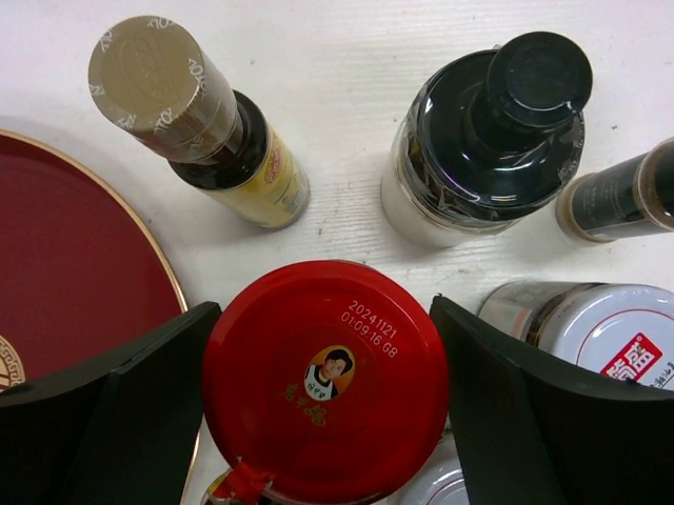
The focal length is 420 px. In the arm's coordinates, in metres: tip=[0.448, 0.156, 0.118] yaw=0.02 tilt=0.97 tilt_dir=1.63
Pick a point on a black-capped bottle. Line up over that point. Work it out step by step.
Black-capped bottle: at (488, 144)
Spot straight below the gripper: (325, 309)
Error right in the picture ≈ 0.051 m
Error up in the picture ≈ 0.048 m
Picture right, in the arm's axes = (cos(yaw), sin(yaw)) = (cos(0.02), sin(0.02)) = (1.000, 0.020)
Picture up, in the arm's axes = (-sin(yaw), cos(yaw)) = (-0.020, 1.000)
Move = error right · picture right + error up · picture up = 0.051 · (1.000, 0.020) + 0.048 · (-0.020, 1.000) = (0.050, 0.049) m
New position = tip + move = (0.448, 0.156) + (0.050, 0.049) = (0.498, 0.205) m
Distance to move = √(0.050² + 0.049²) = 0.070 m
Lined up before moving (within 0.02 m)? 0.070 ≥ 0.02, so no
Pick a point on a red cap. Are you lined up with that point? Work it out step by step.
Red cap: at (326, 378)
Spot straight below the gripper: (325, 309)
Error right in the picture ≈ 0.004 m
Error up in the picture ≈ -0.016 m
Picture right, in the arm's axes = (cos(yaw), sin(yaw)) = (cos(0.02), sin(0.02)) = (1.000, 0.020)
Picture up, in the arm's axes = (-sin(yaw), cos(yaw)) = (-0.020, 1.000)
Move = error right · picture right + error up · picture up = 0.004 · (1.000, 0.020) + (-0.016) · (-0.020, 1.000) = (0.004, -0.016) m
New position = tip + move = (0.448, 0.156) + (0.004, -0.016) = (0.452, 0.140) m
Distance to move = √(0.004² + (-0.016)²) = 0.016 m
Lined up (within 0.02 m)? 0.016 < 0.02, so yes
